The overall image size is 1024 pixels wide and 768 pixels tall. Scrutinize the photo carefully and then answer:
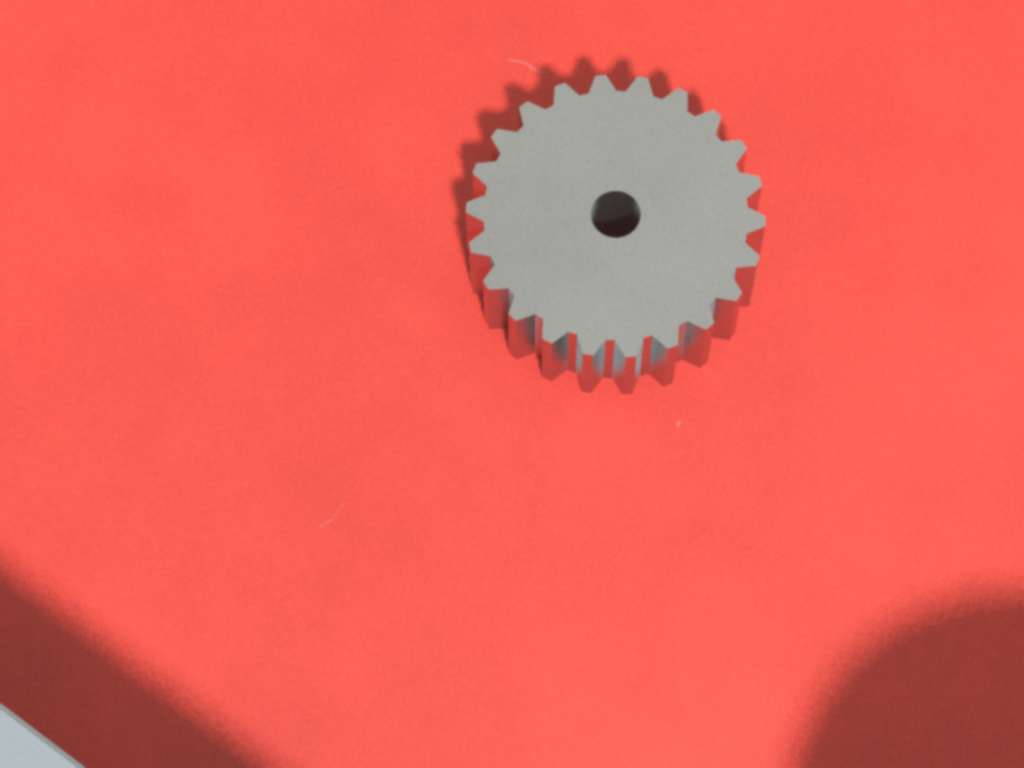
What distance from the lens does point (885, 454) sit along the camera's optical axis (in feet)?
2.151

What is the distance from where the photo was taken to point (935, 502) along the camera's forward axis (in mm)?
653

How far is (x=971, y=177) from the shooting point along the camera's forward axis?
671 millimetres

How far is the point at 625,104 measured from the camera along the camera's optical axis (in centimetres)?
65.1

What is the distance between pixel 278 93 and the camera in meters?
0.676

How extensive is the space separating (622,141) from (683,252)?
23 mm

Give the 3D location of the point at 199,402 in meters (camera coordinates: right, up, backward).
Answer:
(-0.056, -0.003, -0.659)

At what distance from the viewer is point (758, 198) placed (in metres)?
0.652

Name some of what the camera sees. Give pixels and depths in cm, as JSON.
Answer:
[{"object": "gear", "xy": [633, 194], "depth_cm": 64.6}]

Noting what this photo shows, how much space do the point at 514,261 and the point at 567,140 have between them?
0.024 meters

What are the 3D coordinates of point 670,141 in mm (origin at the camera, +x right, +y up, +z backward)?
(28, 43, -649)

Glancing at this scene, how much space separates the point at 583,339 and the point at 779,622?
0.061m

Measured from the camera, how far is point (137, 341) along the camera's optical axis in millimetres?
662

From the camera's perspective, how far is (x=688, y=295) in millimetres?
641

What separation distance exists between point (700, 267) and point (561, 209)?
1.04 inches
